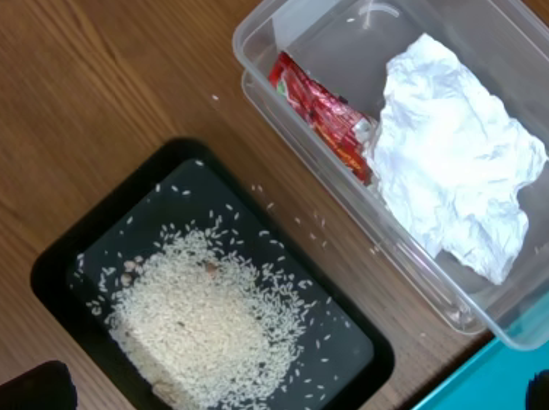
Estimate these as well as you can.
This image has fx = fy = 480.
Distance the end effector must still advance to draw even with the black tray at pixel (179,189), in centimetres?
Answer: 33.2
Tell me whether the red sauce packet is left or right of the end effector.
Answer: right
am i left of the black tray
Answer: No
Along the tool's pointing axis, how far past the tip is the red sauce packet, in centimetres?
Answer: 35.4
